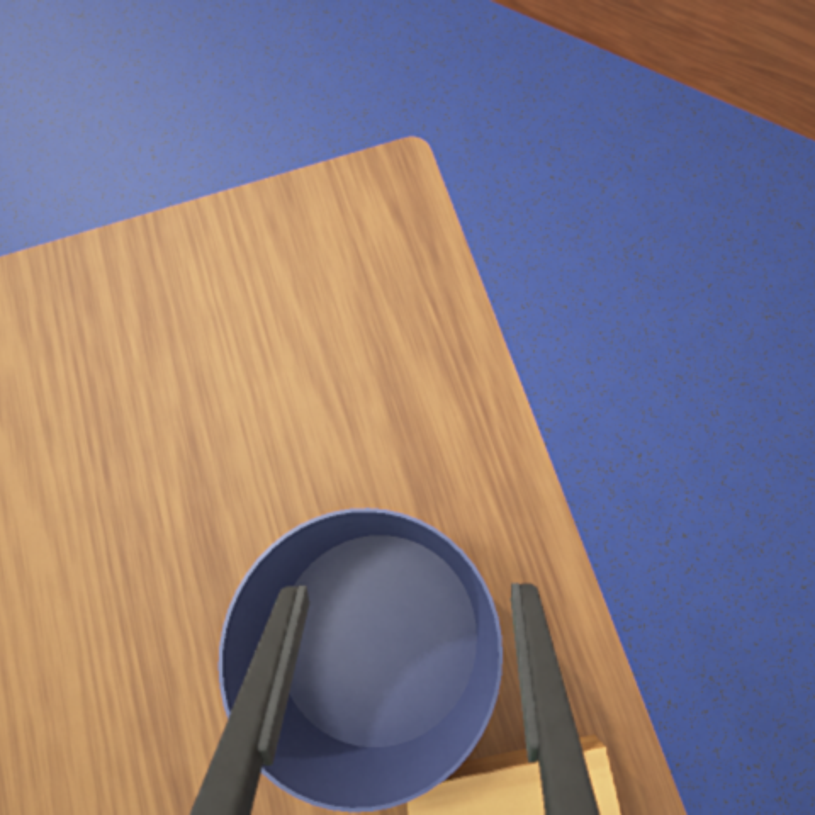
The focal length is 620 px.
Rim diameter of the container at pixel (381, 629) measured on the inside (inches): 3.5
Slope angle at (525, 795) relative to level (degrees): 0
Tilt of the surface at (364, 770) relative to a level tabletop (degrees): 82
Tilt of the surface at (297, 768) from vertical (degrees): 5
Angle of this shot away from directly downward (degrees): 15
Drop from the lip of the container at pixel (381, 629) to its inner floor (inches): 1.8
